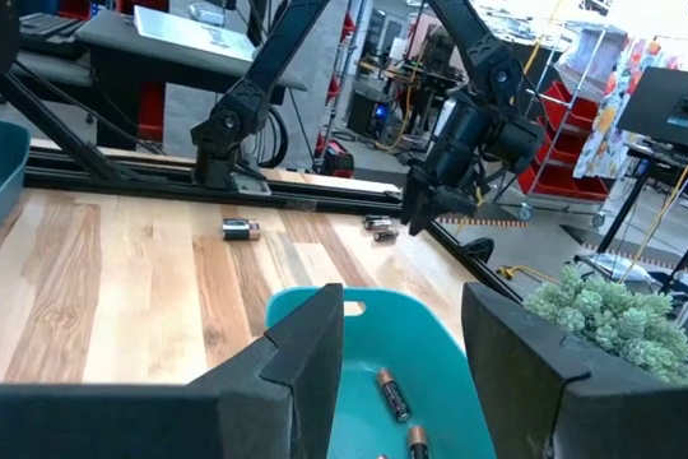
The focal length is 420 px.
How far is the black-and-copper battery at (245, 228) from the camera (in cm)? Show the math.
Physical size ~ 4.8 cm
Edges: (222, 230), (259, 228)
Size in pixels = sqrt((259 - 222)**2 + (230 - 228)**2) = 37 px
Distance from the camera = focal length * physical size / size in pixels = 420 * 4.8 / 37 = 54.5 cm
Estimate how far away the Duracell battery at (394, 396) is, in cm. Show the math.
Physical size ~ 4.9 cm
Edges: (381, 370), (406, 420)
Size in pixels = sqrt((406 - 381)**2 + (420 - 370)**2) = 56 px
Distance from the camera = focal length * physical size / size in pixels = 420 * 4.9 / 56 = 36.8 cm
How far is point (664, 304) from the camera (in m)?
0.351
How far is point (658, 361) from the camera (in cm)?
32.4
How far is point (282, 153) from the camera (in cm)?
146.9
